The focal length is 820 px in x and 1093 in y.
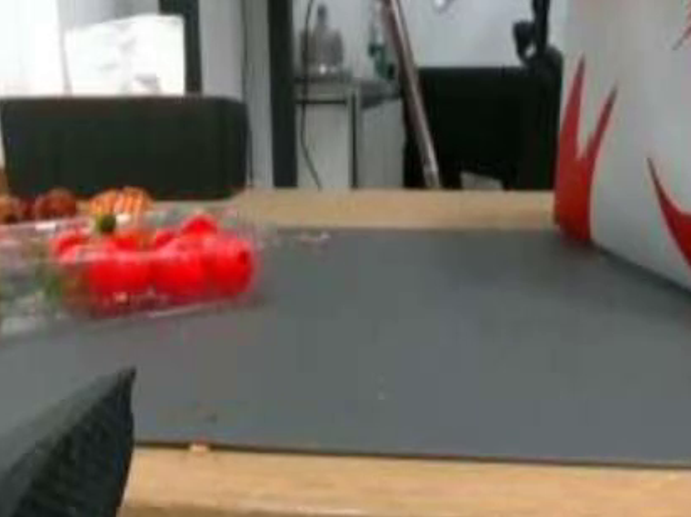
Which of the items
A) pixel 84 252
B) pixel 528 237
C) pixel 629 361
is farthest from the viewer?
pixel 528 237

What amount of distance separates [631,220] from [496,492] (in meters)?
0.303

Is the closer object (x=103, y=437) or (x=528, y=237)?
(x=103, y=437)

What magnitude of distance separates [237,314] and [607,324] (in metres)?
0.194

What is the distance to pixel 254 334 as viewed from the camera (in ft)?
1.342

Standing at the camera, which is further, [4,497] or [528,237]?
[528,237]

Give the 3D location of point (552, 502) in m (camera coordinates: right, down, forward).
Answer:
(0.063, 0.056, 0.241)

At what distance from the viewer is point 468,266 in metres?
0.539

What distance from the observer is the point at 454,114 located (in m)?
2.998

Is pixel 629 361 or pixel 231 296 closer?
pixel 629 361

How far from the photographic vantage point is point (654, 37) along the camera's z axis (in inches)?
18.47

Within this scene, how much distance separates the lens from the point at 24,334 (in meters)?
0.419

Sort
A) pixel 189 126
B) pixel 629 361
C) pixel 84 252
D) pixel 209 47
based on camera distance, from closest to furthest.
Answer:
pixel 629 361 < pixel 84 252 < pixel 189 126 < pixel 209 47

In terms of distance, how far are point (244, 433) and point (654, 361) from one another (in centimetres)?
18.0

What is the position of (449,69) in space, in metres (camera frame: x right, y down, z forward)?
(0.393, -0.521, 3.071)

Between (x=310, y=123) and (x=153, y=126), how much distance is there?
1.186 meters

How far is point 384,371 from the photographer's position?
1.158 feet

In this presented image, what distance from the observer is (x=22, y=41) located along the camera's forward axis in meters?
0.951

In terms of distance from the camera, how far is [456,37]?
3220 millimetres

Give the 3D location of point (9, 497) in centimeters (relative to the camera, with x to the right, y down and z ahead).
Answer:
(-3.7, 2.0, 9.1)

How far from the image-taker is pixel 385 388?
1.087ft

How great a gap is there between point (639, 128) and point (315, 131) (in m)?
1.609

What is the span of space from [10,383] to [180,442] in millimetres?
110
